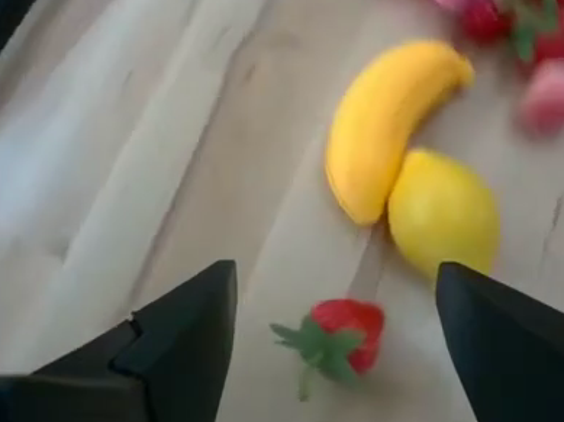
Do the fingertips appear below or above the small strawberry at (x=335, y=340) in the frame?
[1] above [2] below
1
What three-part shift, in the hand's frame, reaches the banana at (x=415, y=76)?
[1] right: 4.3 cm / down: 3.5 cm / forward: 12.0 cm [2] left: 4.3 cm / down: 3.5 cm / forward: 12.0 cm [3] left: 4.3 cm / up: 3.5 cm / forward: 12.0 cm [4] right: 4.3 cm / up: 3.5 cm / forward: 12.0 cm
4
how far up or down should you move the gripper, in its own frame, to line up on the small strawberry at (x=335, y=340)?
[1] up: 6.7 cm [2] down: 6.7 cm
2
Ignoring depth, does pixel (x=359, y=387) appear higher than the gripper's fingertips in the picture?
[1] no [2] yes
1
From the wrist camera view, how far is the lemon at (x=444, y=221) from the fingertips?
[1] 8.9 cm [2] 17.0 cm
1
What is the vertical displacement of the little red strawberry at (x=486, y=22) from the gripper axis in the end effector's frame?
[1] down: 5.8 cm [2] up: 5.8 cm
2
